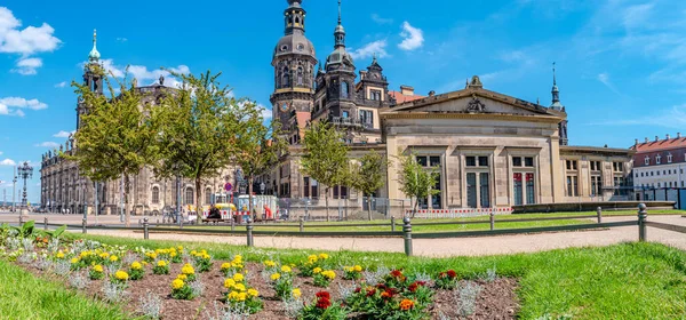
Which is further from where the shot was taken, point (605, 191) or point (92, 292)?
point (605, 191)

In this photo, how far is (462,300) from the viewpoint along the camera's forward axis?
7.51m

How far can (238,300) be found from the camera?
7059mm

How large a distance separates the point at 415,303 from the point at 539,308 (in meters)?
1.96

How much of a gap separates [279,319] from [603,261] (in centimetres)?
700

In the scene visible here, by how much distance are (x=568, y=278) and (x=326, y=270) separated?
4525 millimetres

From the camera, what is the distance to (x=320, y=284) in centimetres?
896

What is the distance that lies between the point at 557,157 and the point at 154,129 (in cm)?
3665

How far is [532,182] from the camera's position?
46656 millimetres

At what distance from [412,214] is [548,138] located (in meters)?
17.1

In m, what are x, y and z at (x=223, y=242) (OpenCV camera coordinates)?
(-4.28, 2.97, 17.33)

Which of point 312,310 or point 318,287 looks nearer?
point 312,310

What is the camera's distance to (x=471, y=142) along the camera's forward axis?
44.5 m

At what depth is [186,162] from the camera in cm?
3266

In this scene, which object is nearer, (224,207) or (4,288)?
(4,288)

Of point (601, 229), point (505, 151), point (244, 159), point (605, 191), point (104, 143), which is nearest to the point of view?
point (601, 229)

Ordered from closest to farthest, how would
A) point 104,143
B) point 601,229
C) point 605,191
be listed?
1. point 601,229
2. point 104,143
3. point 605,191

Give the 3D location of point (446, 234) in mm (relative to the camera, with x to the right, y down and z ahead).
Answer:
(2753, 1993, 12883)

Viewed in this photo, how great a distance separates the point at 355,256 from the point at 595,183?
58434mm

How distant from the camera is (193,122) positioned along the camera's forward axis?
32875 millimetres

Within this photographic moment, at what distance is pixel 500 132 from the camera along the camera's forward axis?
149ft

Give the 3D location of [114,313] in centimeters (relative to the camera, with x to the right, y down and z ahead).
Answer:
(-288, 194, 611)

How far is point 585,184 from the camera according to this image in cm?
6000
